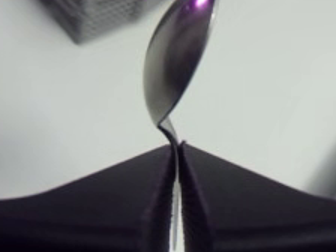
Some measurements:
From this vantage point, how far off is pixel column 132, row 105?
Options: 30 centimeters | 12 centimeters | 46 centimeters | 19 centimeters
30 centimeters
Which is closer to where the photo was taken from, pixel column 148, row 35 or pixel column 309, row 15?
Options: pixel column 309, row 15 | pixel column 148, row 35
pixel column 148, row 35
Next, the distance between pixel column 294, row 176 and pixel column 309, row 15.
Options: 14 centimeters | 26 centimeters
26 centimeters
Tell me the depth offset from pixel column 251, row 98 to pixel column 293, row 23.
Options: 17 centimeters | 8 centimeters | 5 centimeters | 12 centimeters
8 centimeters
Which of these is closer to the viewer: pixel column 294, row 176 or pixel column 271, row 19?
Options: pixel column 294, row 176 | pixel column 271, row 19
pixel column 294, row 176
In the actual world, pixel column 293, row 23 is how far from pixel column 271, row 19? Roughly is fine.
4 centimeters
Using depth, how far is pixel column 251, row 98 from pixel column 148, row 35?
Options: 21 centimeters | 12 centimeters
12 centimeters
